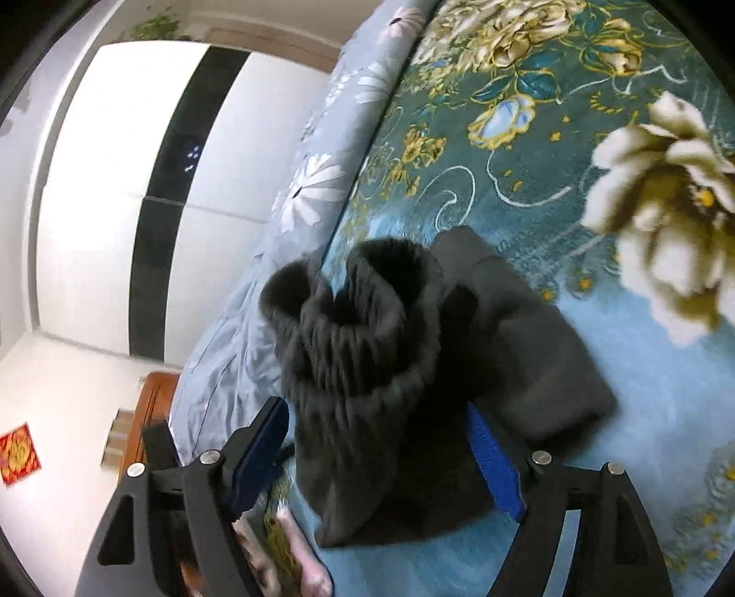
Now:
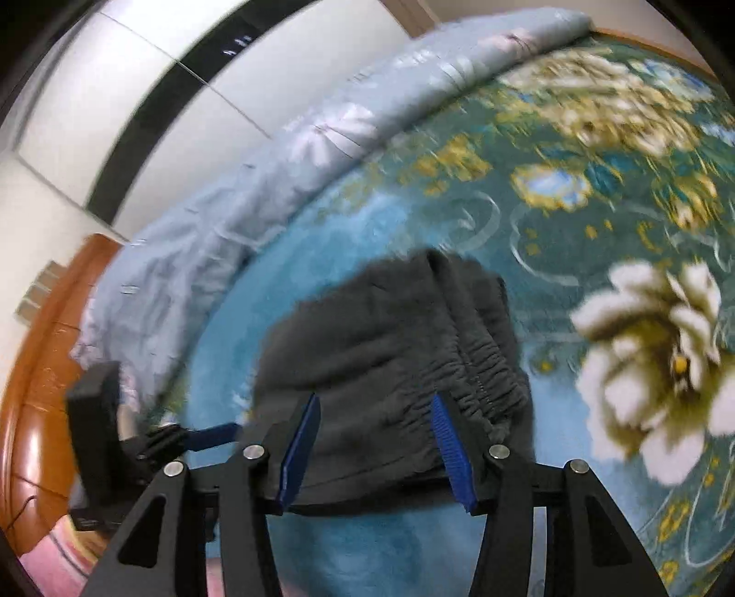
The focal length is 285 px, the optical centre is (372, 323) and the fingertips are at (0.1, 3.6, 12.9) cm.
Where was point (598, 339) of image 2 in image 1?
[618, 227]
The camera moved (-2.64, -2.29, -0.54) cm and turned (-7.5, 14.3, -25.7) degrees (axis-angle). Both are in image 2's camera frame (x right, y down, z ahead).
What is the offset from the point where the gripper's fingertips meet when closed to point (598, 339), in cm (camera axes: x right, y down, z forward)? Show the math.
Same point in image 1: (618, 227)
Lens distortion: too large to triangulate
Estimated depth ≈ 15.0 cm
Right of the camera ≈ 15.5 cm
Down from the camera ≈ 1.1 cm
Offset = (right, down, depth) − fingertips = (15.5, 1.1, 15.0) − (0.1, 3.6, 12.9) = (15.4, -2.5, 2.1) cm
Between the fingers? no
